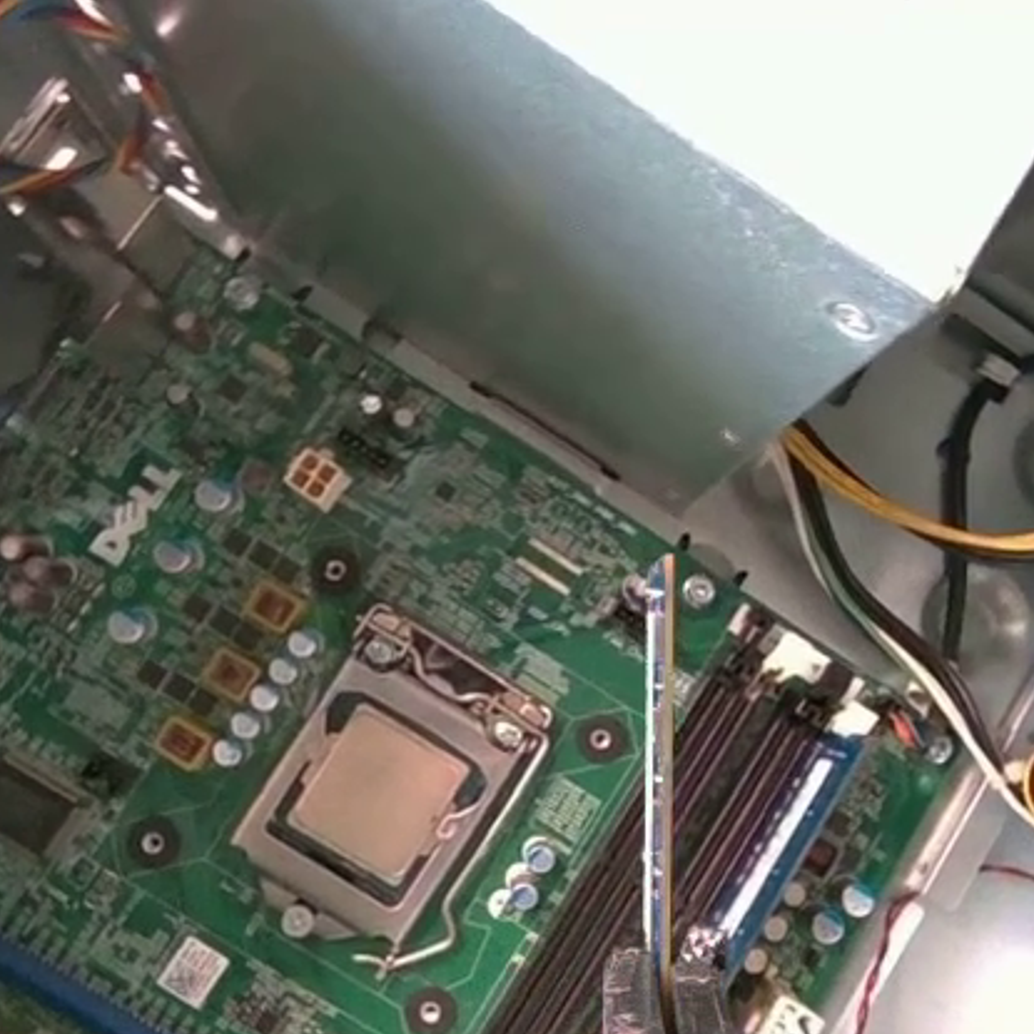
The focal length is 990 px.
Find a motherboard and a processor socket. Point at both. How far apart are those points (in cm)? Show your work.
Motherboard: pixel (232, 818), depth ≈ 22.8 cm
Processor socket: pixel (419, 743), depth ≈ 23.0 cm
Offset in the image plane ≈ 4.6 cm
Depth offset = 23.0 - 22.8 = 0.2 cm
Distance = sqrt(offset in the image plane^2 + depth offset^2) = sqrt(4.6^2 + 0.2^2) = 4.6 cm
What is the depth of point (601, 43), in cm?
10.4
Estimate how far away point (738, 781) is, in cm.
23.5
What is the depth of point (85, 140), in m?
0.199
